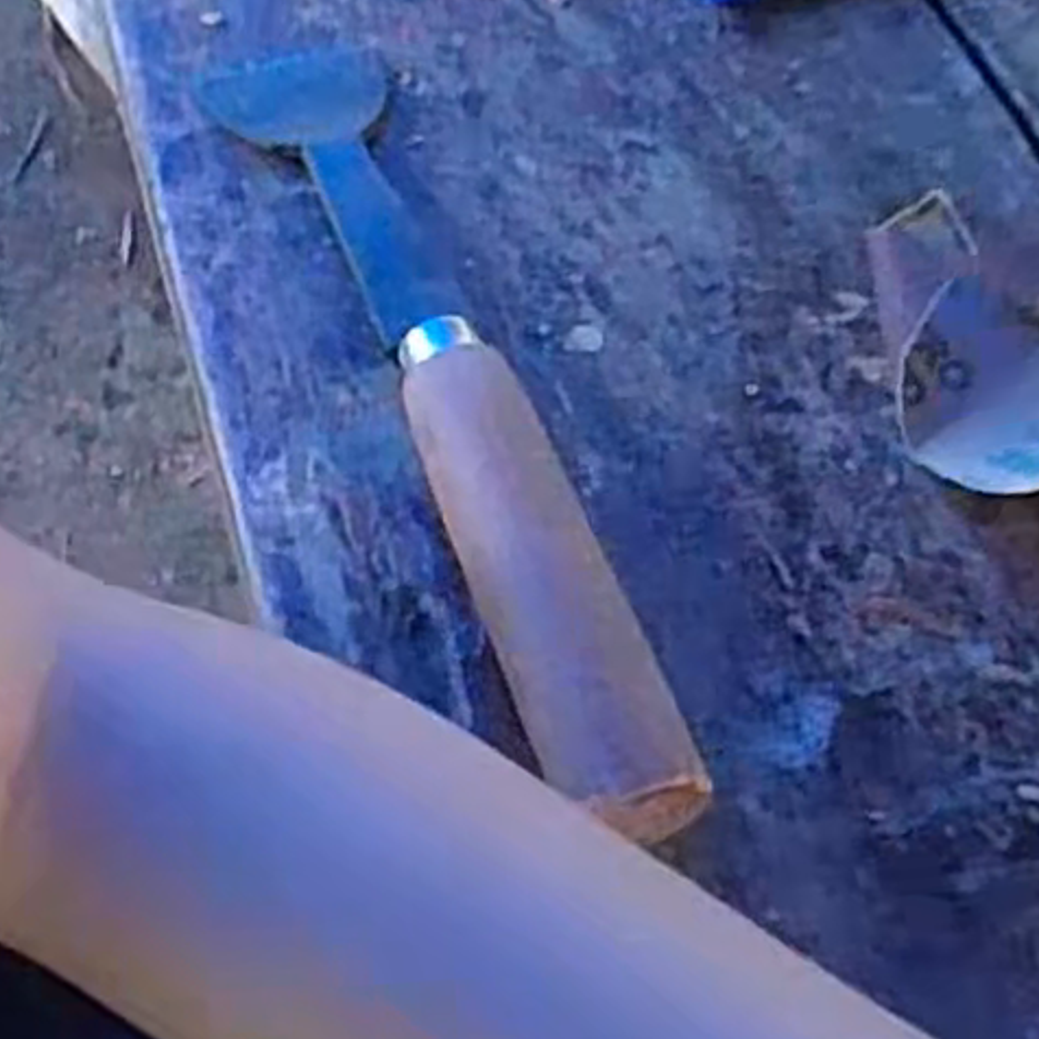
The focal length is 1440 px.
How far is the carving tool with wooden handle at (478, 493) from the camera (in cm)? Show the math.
Opposite edges: (277, 56), (674, 834)
True size ≈ 22.3 cm
Size in pixels = sqrt((674 - 277)^2 + (834 - 56)^2) = 873 px
Distance from the camera = focal length * true size / size in pixels = 1440 * 22.3 / 873 = 36.8 cm
